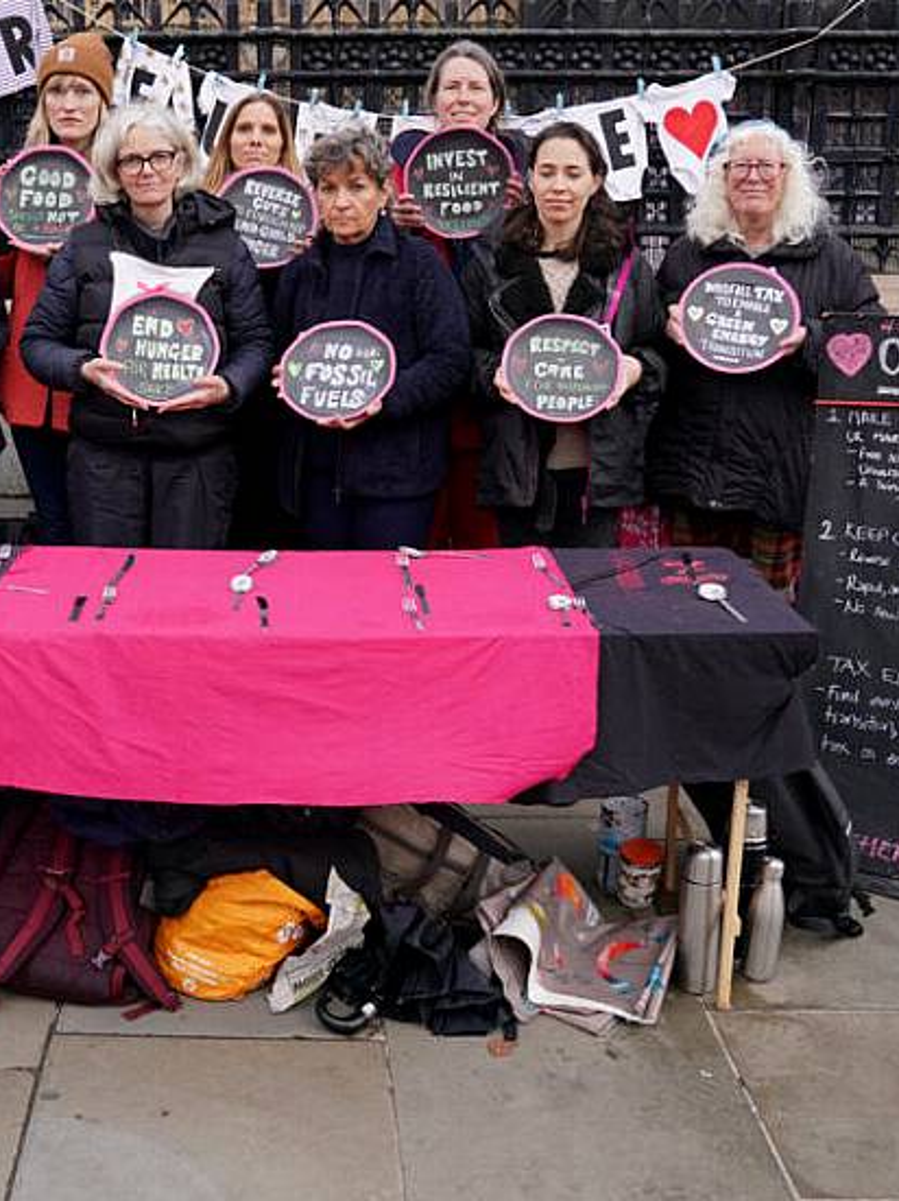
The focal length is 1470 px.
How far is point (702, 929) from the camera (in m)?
3.592
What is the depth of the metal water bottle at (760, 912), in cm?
363.3
